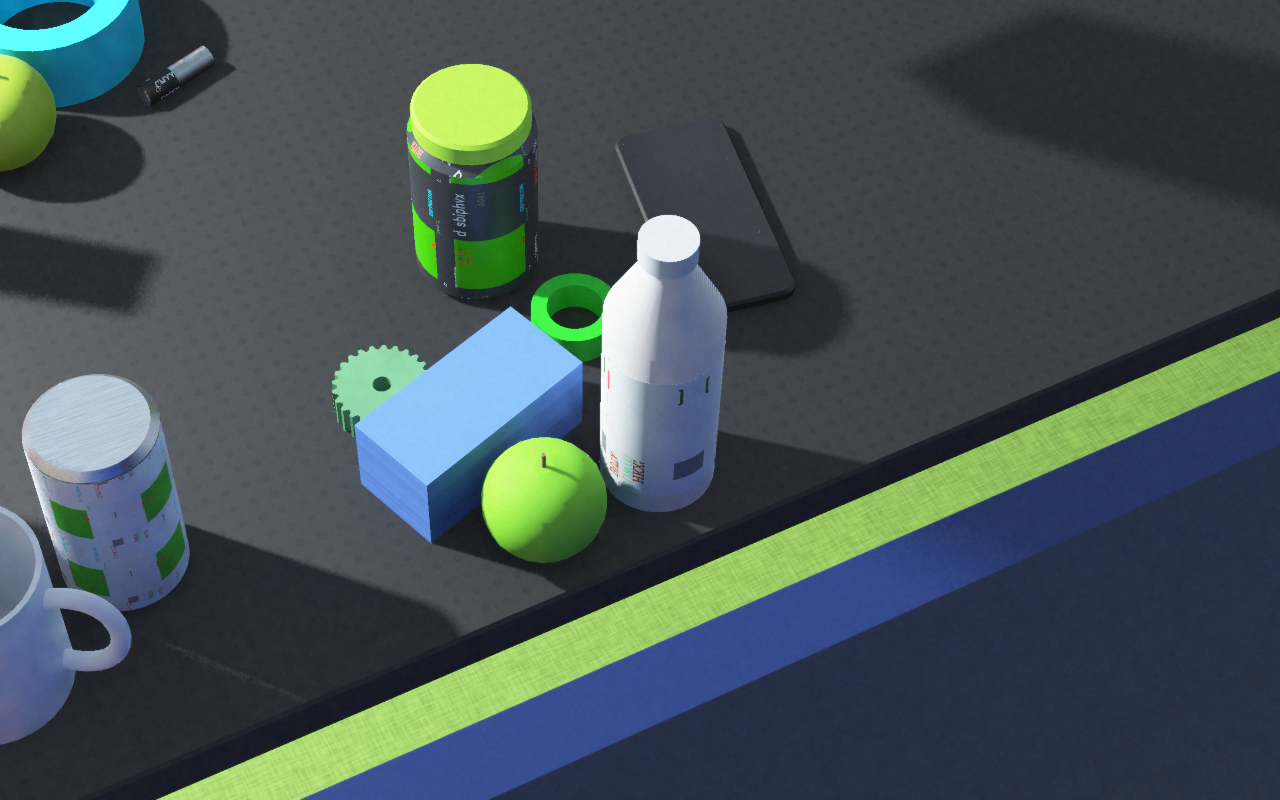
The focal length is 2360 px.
camera-to-battery at (175, 75) distance (meters): 1.43
camera-to-can at (107, 489) distance (meters): 1.13
camera-to-bottle at (661, 372) distance (meters): 1.17
camera-to-mug at (42, 634) distance (meters): 1.13
camera-to-surface at (552, 373) distance (meters): 1.25
camera-to-surface at (739, 327) distance (meters): 1.34
